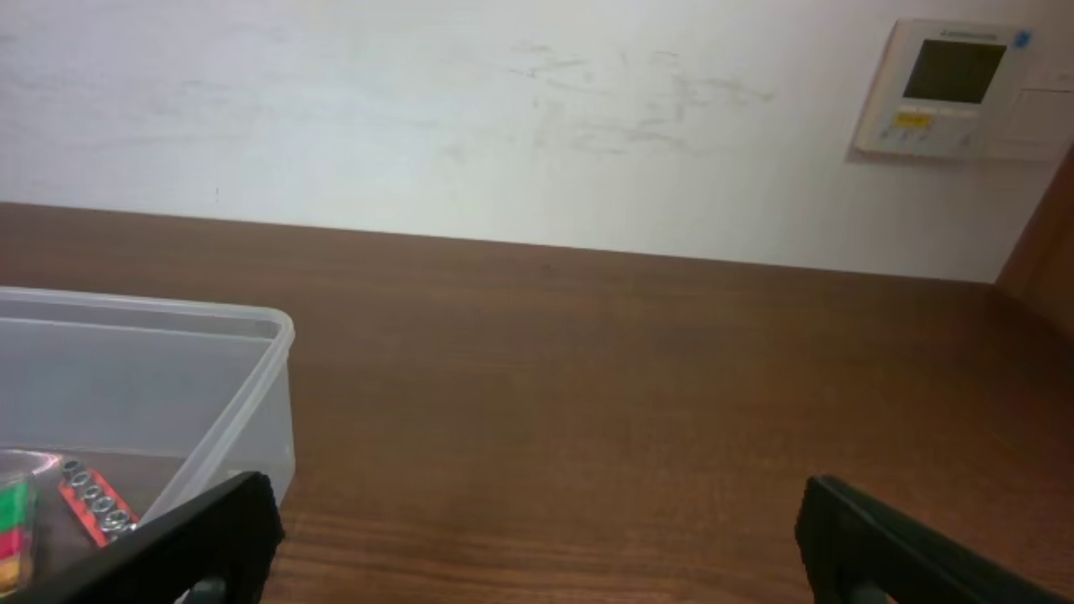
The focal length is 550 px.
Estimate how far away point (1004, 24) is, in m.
0.512
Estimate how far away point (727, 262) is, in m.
0.641
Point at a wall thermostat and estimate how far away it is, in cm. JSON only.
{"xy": [952, 67], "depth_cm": 52.9}
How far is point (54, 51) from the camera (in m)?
0.537
